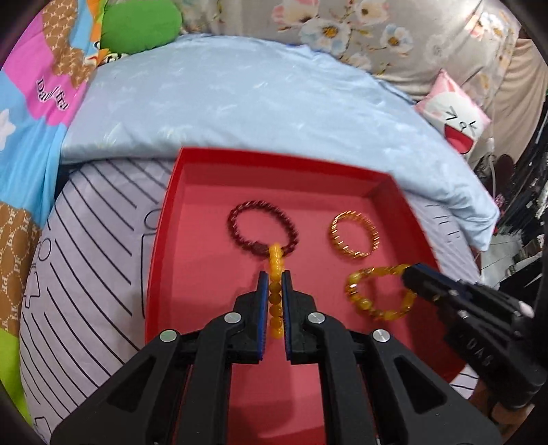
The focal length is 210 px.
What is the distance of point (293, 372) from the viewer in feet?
0.418

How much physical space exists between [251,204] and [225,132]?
0.089 m

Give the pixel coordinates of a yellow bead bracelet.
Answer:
[275,294]

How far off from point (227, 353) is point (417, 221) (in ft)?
0.707

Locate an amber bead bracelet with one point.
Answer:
(373,291)

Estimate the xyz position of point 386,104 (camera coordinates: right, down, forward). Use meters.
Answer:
(0.380, -0.400, 0.555)

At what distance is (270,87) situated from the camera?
32.8cm

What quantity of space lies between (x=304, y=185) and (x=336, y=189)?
0.042 metres

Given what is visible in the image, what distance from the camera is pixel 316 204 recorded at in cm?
23.0

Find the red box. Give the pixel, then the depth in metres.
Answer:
(164,240), 0.133 metres

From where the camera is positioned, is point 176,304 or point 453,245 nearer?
point 176,304

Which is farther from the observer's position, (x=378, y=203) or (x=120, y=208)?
(x=378, y=203)

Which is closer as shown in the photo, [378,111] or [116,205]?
[116,205]

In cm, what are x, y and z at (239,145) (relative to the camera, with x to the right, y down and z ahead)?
(-3.6, -8.1, 21.0)

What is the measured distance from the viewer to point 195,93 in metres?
0.256

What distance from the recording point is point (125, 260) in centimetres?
14.5

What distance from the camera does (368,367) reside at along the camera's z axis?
2.34 inches

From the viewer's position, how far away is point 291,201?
8.78 inches

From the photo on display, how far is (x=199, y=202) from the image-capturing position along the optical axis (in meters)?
0.195

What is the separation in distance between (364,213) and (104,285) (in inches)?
11.11
